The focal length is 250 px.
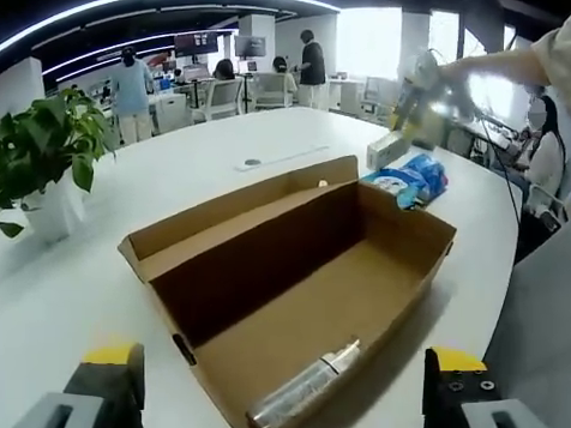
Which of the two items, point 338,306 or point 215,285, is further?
point 338,306

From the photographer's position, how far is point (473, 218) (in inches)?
16.69

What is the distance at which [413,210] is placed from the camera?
0.936 feet

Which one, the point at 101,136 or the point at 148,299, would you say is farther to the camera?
the point at 101,136

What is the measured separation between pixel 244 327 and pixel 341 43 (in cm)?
562.1

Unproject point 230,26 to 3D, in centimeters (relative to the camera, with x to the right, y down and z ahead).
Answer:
(-139.8, -490.1, 514.7)

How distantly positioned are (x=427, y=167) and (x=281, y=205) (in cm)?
33.4

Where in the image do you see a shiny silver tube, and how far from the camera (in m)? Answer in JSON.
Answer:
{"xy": [302, 385], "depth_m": 0.168}

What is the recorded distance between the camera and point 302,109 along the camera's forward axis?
1.262 meters

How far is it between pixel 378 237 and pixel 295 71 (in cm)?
356.6

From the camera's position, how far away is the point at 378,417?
0.159 meters

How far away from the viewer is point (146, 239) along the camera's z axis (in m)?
0.315

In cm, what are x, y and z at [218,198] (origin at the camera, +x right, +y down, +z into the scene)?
(-10.3, -2.5, 38.4)

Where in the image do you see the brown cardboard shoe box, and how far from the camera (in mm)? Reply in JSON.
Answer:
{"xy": [299, 291], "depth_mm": 286}

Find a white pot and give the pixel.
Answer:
[55,212]

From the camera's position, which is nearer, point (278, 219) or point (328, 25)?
point (278, 219)

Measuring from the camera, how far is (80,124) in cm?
38.2

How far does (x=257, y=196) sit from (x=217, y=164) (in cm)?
25.2

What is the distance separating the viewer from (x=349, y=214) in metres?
0.350

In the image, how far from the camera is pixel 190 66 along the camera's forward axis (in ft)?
9.057
